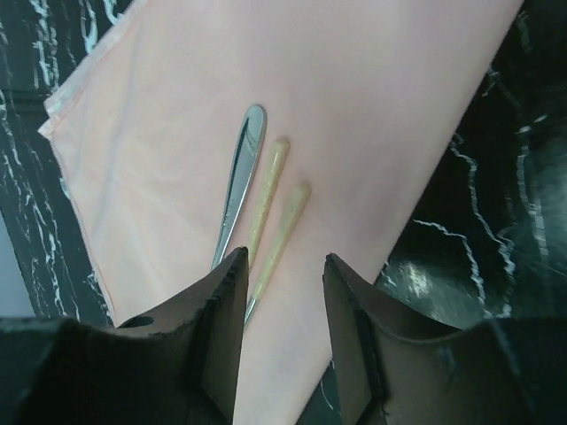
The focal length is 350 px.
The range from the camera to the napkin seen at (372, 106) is 15 cm.
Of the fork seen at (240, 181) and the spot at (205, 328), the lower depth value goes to the spot at (205, 328).
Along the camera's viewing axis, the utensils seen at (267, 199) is 19 cm out.
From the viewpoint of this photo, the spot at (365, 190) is 16 cm away.
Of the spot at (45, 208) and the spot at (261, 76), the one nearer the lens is the spot at (261, 76).
